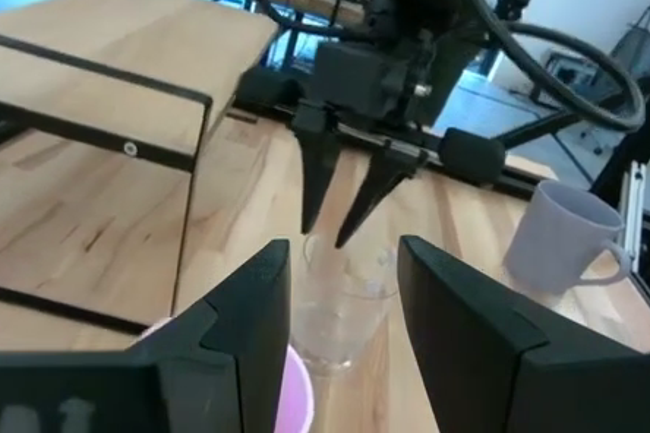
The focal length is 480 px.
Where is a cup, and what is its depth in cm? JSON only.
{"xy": [573, 224], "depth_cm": 46.9}
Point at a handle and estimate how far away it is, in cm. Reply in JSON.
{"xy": [611, 246], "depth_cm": 46.9}
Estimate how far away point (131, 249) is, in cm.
40.0
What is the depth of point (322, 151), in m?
0.330
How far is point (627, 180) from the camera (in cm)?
66.4
